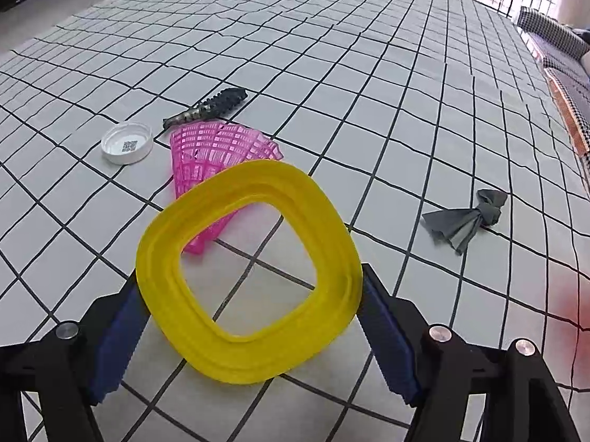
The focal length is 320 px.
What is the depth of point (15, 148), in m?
0.235
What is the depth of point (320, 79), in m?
0.292
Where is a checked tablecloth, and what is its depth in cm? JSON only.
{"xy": [307, 53], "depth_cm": 32.9}
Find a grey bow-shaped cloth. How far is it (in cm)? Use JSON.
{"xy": [465, 221], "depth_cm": 17.1}
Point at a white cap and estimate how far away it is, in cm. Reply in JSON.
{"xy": [126, 143], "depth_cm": 23.2}
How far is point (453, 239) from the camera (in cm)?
17.1
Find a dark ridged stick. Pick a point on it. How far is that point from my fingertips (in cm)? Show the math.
Where the fingertips would meet: pixel (254, 267), depth ≈ 13.1 cm
Dark ridged stick: pixel (212, 105), depth ≈ 24.4 cm
Ahead = object depth - fingertip depth = 24.4 - 13.1 = 11.3 cm
Right of the fingertips ≈ -3.2 cm
Down from the fingertips ≈ -9.5 cm
Total distance = √(ahead² + right² + down²) = √(11.3² + (-3.2)² + (-9.5)²) = 15.1 cm
